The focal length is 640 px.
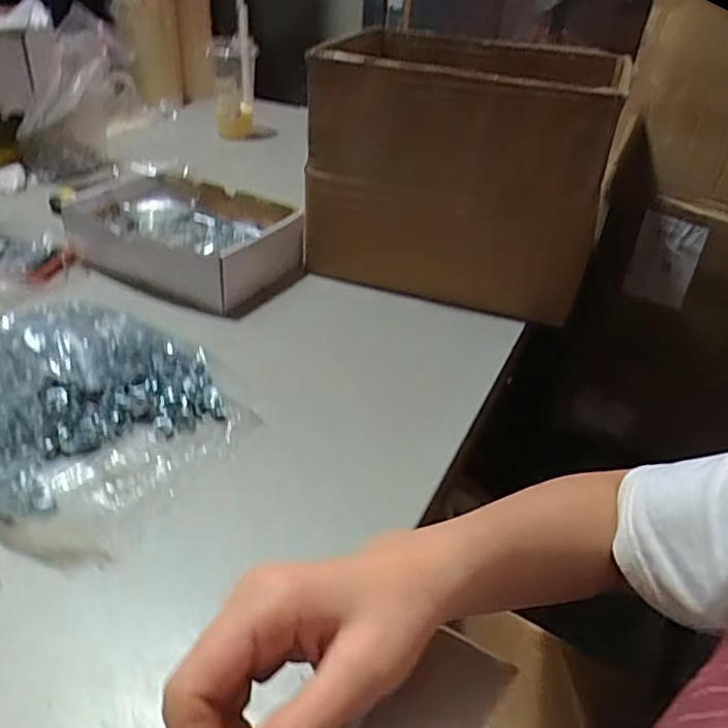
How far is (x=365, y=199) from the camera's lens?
0.696 m

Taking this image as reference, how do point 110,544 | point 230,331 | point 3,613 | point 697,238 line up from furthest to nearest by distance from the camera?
point 697,238 > point 230,331 > point 110,544 > point 3,613

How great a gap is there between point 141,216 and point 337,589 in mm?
607

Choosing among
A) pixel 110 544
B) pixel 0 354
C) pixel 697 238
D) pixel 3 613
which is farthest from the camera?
pixel 697 238

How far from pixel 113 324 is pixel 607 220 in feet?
1.836

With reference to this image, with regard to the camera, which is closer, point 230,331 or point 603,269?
point 230,331

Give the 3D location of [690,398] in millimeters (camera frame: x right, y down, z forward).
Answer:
(430, 45, 846)

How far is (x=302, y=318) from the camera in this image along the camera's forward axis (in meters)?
0.697

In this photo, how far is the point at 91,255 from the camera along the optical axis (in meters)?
0.734

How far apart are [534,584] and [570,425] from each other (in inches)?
22.16

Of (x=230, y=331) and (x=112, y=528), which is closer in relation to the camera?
(x=112, y=528)

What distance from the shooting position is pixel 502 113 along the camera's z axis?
620mm

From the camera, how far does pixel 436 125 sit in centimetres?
62.1

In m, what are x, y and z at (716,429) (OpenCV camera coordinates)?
(0.469, 0.087, 0.855)

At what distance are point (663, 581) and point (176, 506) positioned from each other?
32.2 centimetres

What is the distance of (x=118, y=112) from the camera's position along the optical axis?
117.7 centimetres

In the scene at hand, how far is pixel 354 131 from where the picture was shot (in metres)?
0.714

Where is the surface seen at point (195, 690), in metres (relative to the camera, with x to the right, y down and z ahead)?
(-0.061, 0.118, 0.233)

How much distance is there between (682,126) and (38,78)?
2.777 ft

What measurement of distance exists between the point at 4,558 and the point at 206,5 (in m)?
1.280

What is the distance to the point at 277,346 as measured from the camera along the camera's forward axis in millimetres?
681

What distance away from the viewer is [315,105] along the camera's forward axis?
27.42 inches

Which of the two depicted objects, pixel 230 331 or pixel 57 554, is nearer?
pixel 57 554
